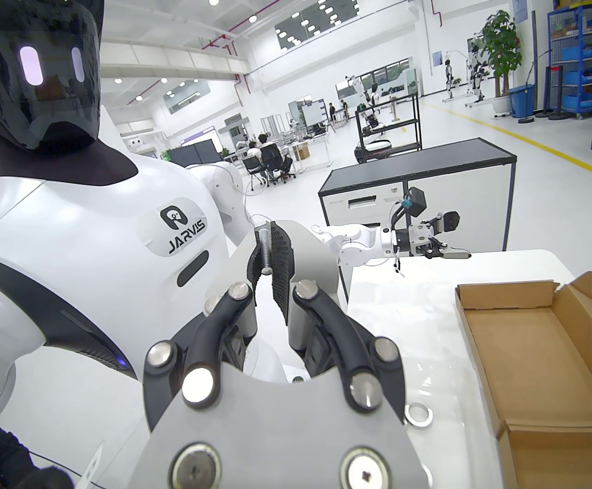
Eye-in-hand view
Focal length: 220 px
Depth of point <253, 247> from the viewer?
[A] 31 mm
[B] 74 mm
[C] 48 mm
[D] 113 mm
D
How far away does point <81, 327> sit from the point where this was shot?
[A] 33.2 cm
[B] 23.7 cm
B
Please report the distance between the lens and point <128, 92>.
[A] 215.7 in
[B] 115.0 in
A
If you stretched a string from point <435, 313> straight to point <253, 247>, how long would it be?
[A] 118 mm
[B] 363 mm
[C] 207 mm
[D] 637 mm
D
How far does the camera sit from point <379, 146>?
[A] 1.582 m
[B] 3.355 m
B
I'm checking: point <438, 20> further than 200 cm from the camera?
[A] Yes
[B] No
A
